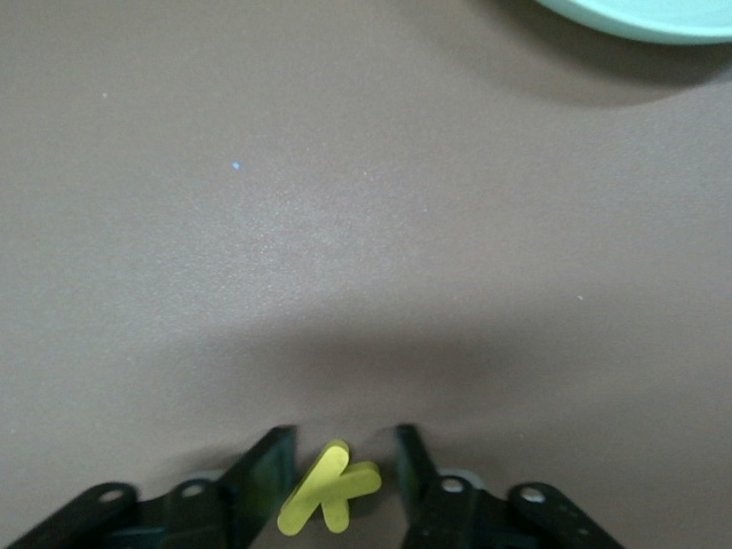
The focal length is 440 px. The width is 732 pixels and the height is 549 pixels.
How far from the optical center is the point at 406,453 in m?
0.138

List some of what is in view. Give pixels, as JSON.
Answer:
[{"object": "pale green plate", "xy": [651, 15]}]

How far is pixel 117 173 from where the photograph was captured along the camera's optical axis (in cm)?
15.6

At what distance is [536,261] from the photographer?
0.162m

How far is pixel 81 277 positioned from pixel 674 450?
0.222m

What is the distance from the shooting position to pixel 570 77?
0.165 meters

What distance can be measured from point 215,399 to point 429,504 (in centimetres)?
8.5

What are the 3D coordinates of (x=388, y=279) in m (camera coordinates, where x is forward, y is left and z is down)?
(0.159, -0.007, 0.000)

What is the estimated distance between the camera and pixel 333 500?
148 mm

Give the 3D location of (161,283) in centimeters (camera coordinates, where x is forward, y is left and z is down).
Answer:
(15.5, 7.3, 0.1)

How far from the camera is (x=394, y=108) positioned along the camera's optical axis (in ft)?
0.531

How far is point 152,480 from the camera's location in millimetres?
152

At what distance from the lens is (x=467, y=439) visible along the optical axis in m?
0.158

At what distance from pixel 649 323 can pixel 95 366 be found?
0.199 meters

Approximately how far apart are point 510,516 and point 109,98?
0.183 m
